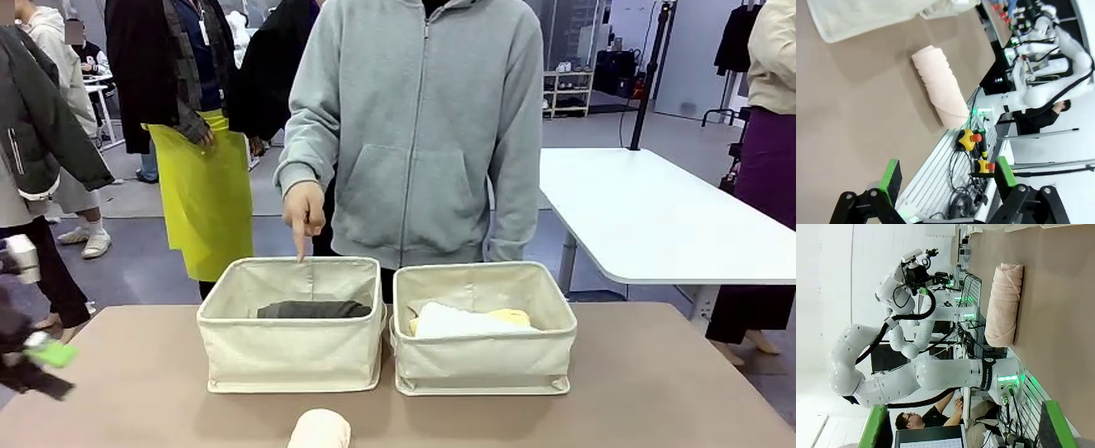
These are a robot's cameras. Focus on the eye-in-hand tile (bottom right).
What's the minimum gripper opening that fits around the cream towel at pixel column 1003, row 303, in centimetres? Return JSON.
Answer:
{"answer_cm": 7.8}
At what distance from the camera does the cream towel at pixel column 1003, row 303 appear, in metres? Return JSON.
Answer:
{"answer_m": 0.736}
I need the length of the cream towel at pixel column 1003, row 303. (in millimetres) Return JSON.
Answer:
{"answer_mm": 210}
